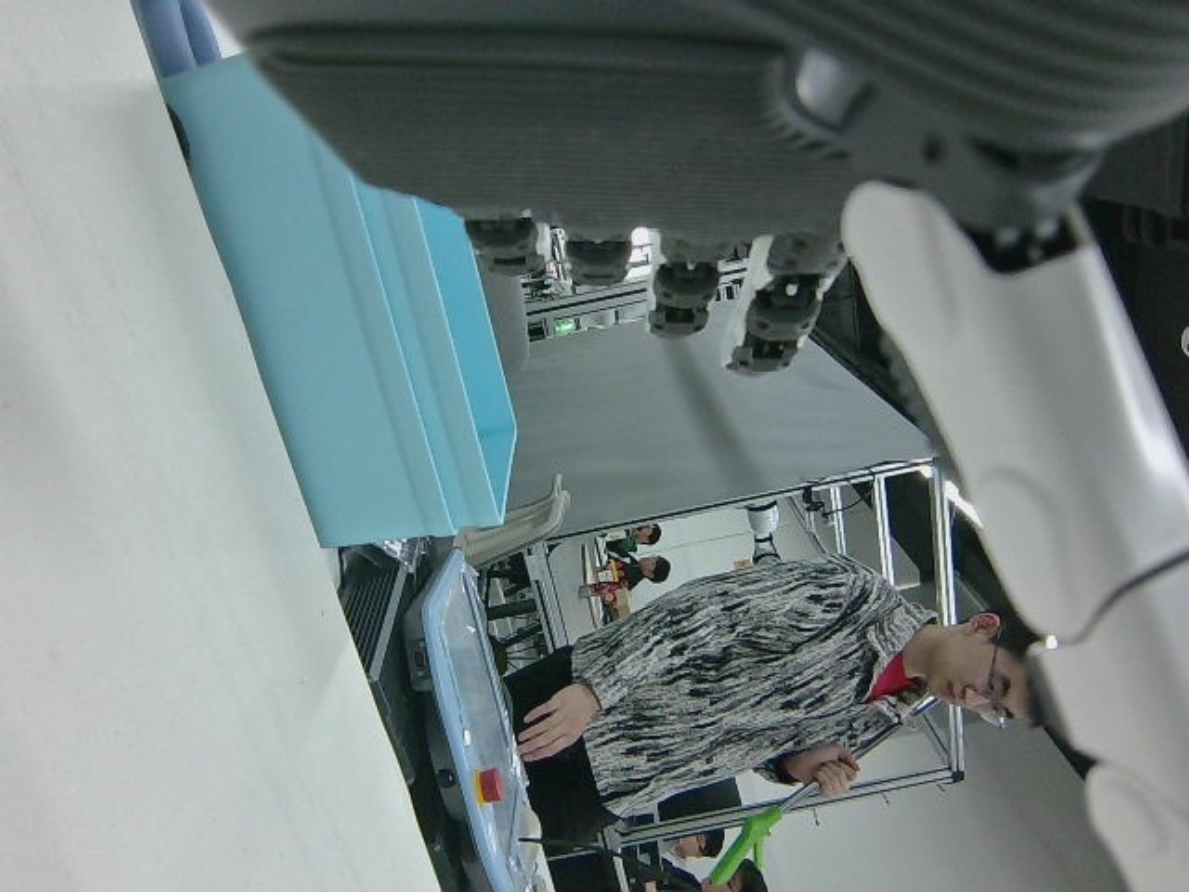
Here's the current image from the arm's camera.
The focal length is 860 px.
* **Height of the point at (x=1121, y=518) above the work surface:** 264 millimetres
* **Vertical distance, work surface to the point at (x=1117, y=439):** 264 millimetres
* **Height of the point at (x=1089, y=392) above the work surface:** 260 millimetres
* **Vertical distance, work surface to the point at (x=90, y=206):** 0 millimetres
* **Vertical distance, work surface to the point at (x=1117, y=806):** 275 millimetres
